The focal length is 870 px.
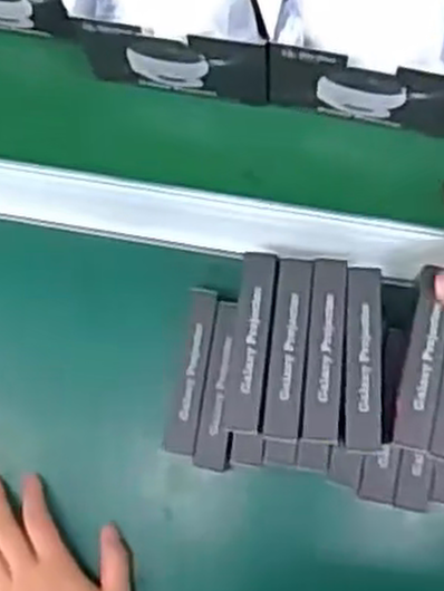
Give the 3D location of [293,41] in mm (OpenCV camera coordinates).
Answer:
(51, -180, 605)

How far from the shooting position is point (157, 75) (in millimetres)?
693

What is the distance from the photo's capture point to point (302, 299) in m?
0.57

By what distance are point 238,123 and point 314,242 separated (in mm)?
208

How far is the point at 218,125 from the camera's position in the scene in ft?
2.94

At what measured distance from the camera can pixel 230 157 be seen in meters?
0.92

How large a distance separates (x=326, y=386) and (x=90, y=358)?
0.788ft

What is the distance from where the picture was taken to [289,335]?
0.56m

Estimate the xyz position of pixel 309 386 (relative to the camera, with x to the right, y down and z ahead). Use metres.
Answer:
(0.053, 0.054, 0.560)

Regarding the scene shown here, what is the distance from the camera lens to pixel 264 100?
693mm

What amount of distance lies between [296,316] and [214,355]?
0.279 ft

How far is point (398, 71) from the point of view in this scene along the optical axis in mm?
594

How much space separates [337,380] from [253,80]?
248mm

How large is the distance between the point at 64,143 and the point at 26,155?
47 millimetres

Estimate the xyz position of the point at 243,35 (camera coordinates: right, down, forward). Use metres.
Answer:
(0.016, -0.190, 0.620)

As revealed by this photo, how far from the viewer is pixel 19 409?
2.290 feet

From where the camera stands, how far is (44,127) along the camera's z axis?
37.48 inches
